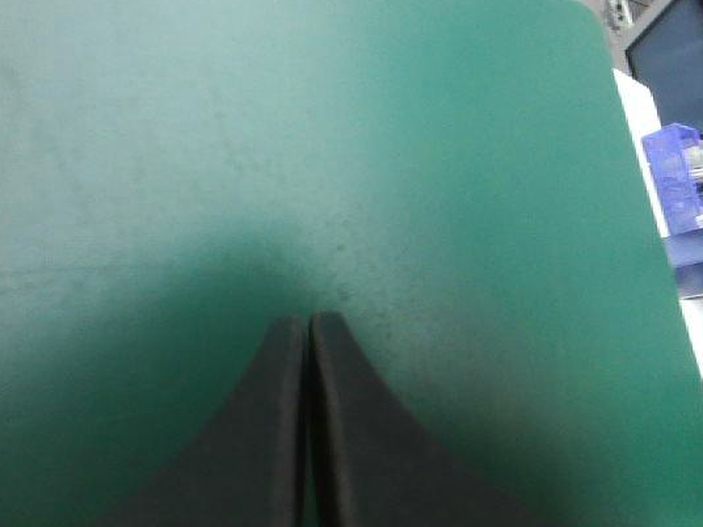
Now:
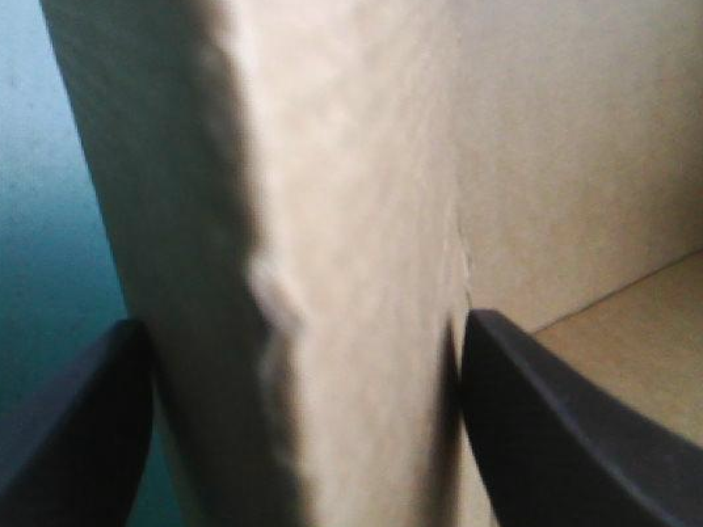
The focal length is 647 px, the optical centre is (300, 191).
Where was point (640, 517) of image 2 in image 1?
on the gripper
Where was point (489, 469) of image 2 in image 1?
on the gripper
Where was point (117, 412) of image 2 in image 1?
on the gripper
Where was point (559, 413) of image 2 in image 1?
on the gripper
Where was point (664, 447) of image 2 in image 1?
on the gripper
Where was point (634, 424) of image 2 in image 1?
on the gripper
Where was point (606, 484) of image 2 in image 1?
on the gripper
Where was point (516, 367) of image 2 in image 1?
on the gripper
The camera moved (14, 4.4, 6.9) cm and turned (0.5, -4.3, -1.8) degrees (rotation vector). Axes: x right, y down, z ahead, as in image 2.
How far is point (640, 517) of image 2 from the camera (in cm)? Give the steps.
Match in image 1: it moves with the camera, so can't triangulate
Estimated depth ≈ 6.2 cm
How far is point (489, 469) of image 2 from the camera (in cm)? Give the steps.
Match in image 1: it moves with the camera, so can't triangulate
Estimated depth ≈ 10.6 cm
